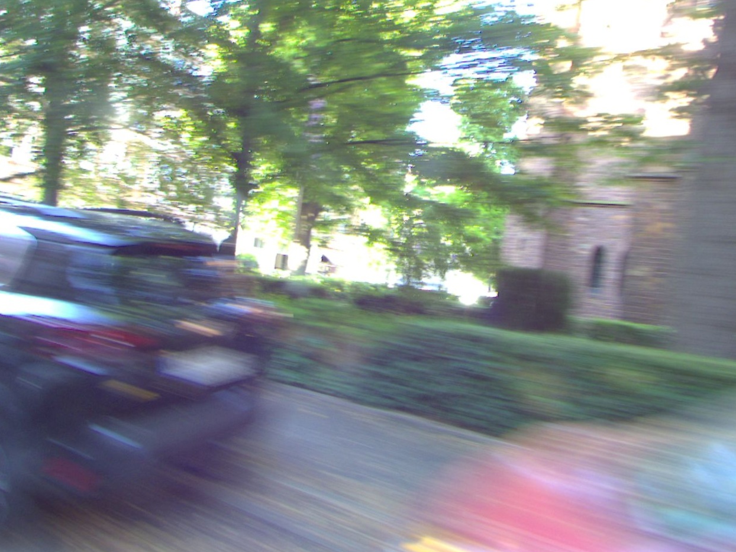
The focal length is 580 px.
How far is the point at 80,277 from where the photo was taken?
9.57 feet

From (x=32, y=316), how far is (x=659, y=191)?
1655cm

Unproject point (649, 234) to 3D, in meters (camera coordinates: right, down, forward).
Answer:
(7.77, -1.10, 16.10)

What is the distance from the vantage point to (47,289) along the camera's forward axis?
2.89 metres

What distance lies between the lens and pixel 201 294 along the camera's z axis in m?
3.27

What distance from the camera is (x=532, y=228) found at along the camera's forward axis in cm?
1056

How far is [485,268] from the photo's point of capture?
1064cm

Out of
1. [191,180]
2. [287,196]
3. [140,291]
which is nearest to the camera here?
[140,291]

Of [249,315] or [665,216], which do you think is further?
[665,216]

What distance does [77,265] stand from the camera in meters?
2.85

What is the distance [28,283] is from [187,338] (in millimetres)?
796

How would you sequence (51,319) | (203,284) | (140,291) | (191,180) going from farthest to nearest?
(191,180), (203,284), (140,291), (51,319)

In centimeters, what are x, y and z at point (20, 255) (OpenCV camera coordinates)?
(-182, -10, 305)

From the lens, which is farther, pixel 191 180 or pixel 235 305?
pixel 191 180

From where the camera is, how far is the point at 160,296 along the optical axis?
312cm

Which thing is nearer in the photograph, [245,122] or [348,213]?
[245,122]

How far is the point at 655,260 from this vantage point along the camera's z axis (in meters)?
16.0

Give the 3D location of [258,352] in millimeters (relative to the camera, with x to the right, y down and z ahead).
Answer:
(-703, 469, 3724)

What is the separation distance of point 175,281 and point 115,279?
0.38 m

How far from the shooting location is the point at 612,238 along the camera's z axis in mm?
21133

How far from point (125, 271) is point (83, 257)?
0.21 meters

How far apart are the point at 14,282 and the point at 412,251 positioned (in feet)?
20.1

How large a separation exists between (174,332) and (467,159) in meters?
6.10
